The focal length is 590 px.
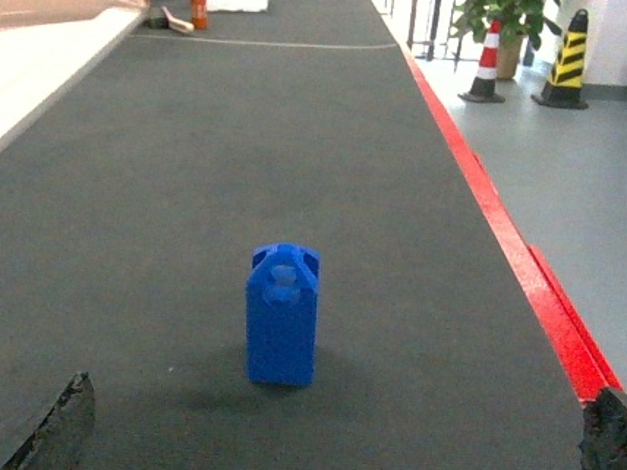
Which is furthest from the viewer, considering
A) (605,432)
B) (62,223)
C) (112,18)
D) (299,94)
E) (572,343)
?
(299,94)

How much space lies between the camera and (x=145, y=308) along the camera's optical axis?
46.7 cm

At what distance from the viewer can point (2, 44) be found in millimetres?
341

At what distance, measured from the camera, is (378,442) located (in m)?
0.359

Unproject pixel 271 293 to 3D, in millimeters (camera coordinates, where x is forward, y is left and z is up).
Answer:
(366, 27, -37)

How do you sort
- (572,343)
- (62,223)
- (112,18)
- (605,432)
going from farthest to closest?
1. (62,223)
2. (572,343)
3. (112,18)
4. (605,432)

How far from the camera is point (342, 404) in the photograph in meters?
0.386

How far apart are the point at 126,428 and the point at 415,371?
200 mm

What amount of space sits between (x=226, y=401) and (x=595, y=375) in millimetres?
260

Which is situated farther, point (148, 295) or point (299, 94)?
point (299, 94)

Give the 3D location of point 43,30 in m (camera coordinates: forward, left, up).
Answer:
(0.357, 0.170, 0.129)

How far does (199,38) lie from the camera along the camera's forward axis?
149.6cm

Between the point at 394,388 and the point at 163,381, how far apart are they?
15.8 centimetres

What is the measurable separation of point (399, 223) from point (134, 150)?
386 mm

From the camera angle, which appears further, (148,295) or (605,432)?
(148,295)

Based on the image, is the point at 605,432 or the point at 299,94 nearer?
the point at 605,432

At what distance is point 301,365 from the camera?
1.278 feet

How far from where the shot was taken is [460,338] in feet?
1.493

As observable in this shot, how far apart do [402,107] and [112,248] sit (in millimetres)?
636

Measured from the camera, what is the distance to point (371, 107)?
1.021 m

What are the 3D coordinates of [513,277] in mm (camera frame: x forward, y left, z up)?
(543, -180, -39)

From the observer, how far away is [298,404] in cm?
38.4

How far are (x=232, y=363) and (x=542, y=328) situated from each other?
247mm
